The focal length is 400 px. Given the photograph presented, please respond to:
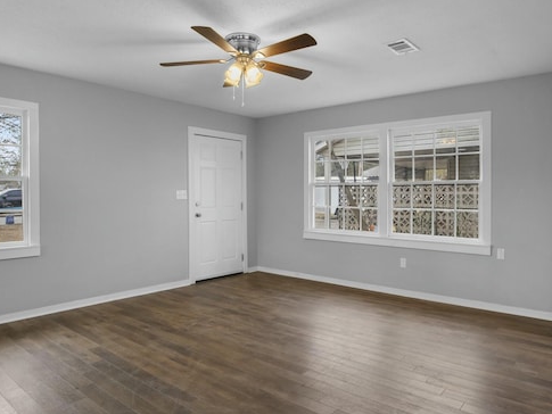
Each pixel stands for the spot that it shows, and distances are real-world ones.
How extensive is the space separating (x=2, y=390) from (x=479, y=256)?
457 centimetres

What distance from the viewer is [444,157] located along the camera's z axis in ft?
16.0

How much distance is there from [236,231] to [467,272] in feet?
11.2

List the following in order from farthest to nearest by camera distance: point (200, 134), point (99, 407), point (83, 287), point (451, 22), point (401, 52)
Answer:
point (200, 134) → point (83, 287) → point (401, 52) → point (451, 22) → point (99, 407)

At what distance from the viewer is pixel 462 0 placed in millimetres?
2649

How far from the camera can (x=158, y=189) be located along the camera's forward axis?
5.35 m

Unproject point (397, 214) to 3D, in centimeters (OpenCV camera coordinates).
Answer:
(160, 10, 526)

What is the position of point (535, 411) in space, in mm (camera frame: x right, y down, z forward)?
(1558, 1227, 2402)

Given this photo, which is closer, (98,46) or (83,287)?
(98,46)

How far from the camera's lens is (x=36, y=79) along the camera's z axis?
4216 millimetres

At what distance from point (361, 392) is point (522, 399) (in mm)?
1009

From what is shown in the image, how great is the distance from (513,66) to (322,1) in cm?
240

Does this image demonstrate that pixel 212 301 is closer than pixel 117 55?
No

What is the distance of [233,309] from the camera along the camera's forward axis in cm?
447

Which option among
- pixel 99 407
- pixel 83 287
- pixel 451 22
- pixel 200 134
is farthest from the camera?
pixel 200 134

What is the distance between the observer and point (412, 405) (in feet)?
8.13

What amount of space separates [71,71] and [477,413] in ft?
15.2

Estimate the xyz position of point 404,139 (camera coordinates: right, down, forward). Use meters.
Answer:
(1.68, -0.88, 5.20)

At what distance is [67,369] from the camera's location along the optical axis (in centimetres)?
298

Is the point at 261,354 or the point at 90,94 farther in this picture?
the point at 90,94

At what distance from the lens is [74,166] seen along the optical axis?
4521mm

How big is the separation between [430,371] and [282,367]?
1.09 m

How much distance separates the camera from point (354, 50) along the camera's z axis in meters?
3.55
